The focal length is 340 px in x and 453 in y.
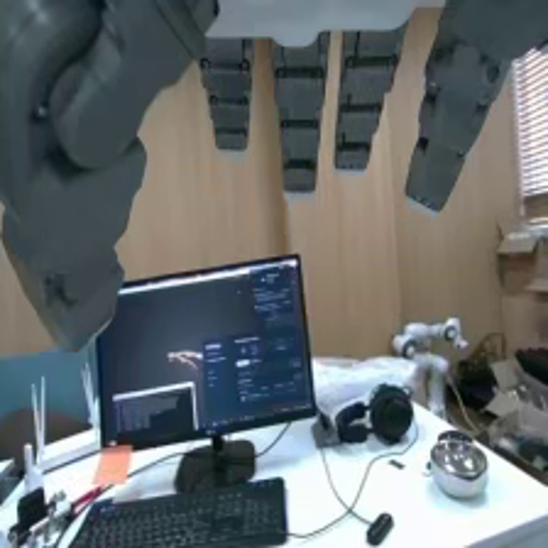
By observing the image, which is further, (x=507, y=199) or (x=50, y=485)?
(x=507, y=199)

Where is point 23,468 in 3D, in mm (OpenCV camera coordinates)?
(-819, 476, 1072)

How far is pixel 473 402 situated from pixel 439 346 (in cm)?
44.8

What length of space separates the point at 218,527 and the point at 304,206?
2.046 metres

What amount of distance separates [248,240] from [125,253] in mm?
936

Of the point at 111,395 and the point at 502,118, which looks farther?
the point at 502,118

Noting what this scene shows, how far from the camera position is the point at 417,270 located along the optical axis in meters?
3.058

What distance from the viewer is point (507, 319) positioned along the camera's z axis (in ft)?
10.429

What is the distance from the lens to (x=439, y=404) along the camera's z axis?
103.62 inches

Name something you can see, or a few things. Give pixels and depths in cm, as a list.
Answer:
- metal bowl (458, 463): 69.7 cm
- monitor (209, 355): 87.2 cm

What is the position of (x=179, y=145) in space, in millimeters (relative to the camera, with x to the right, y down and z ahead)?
(-755, -740, 2584)

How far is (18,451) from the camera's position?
1.594 metres

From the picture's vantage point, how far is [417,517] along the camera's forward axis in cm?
64.4

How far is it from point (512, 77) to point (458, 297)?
1669 mm

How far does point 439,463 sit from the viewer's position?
700 millimetres

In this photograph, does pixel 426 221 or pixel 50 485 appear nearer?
pixel 50 485

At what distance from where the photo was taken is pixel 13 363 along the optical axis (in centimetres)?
225.3

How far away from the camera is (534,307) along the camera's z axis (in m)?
2.909
